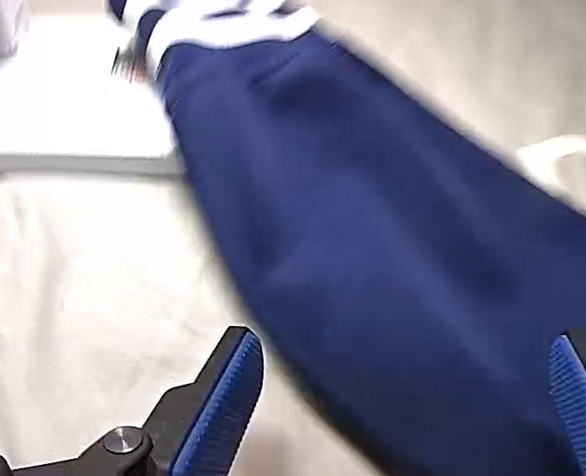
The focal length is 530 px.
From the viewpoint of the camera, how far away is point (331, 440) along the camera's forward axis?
0.159 m

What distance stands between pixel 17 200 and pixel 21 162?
0.051 feet

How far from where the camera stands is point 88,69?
20.3 centimetres

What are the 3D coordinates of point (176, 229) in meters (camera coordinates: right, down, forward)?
(-0.041, -0.003, 0.182)

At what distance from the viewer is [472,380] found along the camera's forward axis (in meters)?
0.145

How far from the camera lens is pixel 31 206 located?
178mm

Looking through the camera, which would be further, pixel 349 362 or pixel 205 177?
pixel 205 177

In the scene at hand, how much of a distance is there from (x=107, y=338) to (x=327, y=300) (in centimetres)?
7.2

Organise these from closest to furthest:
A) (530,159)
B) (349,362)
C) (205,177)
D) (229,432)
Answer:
(229,432), (349,362), (205,177), (530,159)

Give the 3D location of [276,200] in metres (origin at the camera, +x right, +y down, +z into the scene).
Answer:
(-0.005, -0.012, 0.172)

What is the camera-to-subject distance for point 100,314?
0.536 feet

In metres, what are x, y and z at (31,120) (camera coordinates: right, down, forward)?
(-0.106, -0.043, 0.186)

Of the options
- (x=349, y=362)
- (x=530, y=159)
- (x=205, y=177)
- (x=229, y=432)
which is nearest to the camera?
(x=229, y=432)

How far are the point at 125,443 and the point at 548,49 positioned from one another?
360mm

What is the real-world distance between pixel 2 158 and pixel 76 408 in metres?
0.098

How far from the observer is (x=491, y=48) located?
30.8cm

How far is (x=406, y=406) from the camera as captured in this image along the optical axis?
148mm

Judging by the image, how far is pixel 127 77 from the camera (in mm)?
205

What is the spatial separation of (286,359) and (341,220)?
49mm

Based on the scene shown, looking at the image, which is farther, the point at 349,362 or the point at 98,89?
the point at 98,89

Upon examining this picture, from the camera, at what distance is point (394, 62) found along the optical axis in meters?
0.278

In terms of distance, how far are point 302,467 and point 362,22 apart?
24.7cm

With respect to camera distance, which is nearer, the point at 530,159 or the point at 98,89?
the point at 98,89
